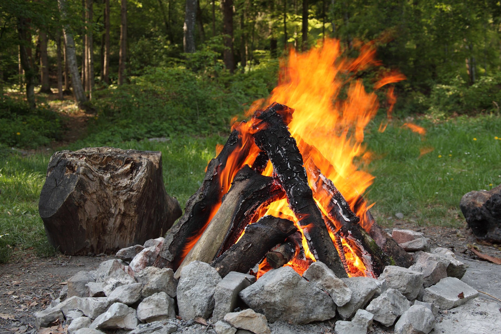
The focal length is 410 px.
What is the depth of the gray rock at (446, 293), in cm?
266.0
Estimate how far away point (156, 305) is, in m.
2.396
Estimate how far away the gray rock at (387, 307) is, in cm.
235.9
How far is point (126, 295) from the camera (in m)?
2.500
